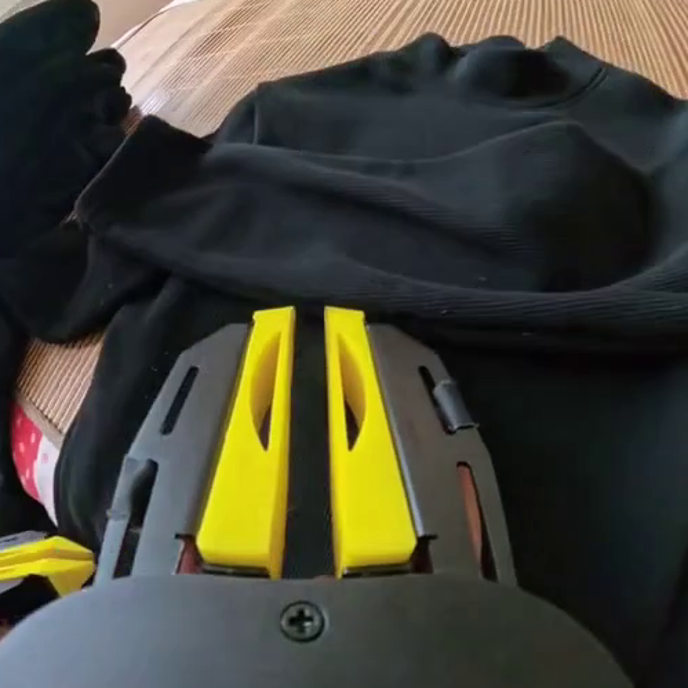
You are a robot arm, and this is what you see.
| camera range to the surface at (8, 360) | 11 inches |
| the surface at (8, 360) / the surface at (395, 40) distance | 22 inches |
| real distance the surface at (545, 62) to the surface at (241, 25) | 22 inches |
| the surface at (36, 175) z distance from camera | 15 inches |
